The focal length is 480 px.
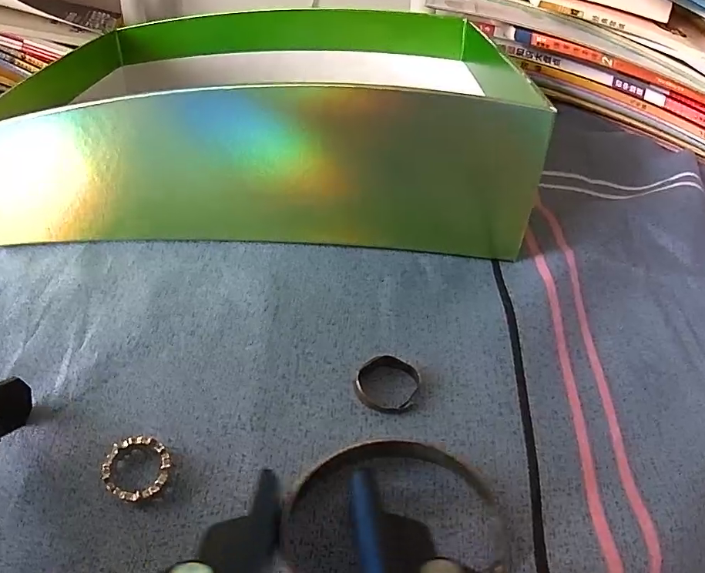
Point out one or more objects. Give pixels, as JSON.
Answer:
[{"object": "bangle", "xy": [394, 452]}]

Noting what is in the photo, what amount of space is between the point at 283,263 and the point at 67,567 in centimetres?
14.1

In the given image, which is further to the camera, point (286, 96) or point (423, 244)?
point (423, 244)

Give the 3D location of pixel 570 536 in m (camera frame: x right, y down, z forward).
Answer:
(0.065, 0.069, 0.113)

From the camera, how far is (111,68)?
31.4cm

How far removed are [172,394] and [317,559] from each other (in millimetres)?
73

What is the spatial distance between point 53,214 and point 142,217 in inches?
1.93

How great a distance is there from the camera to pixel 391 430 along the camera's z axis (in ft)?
0.458

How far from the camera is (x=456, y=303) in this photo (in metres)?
0.182

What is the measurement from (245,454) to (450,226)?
0.121 metres

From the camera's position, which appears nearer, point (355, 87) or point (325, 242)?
point (355, 87)

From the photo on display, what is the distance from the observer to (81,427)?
0.134 m

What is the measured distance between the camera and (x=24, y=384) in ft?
0.417

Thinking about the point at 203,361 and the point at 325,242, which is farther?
the point at 325,242

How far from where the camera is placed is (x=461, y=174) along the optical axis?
176 millimetres

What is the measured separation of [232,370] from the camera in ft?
0.507

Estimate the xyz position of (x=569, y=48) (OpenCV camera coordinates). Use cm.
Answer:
(16.7, -18.8, 30.4)

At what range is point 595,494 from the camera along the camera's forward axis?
123 millimetres
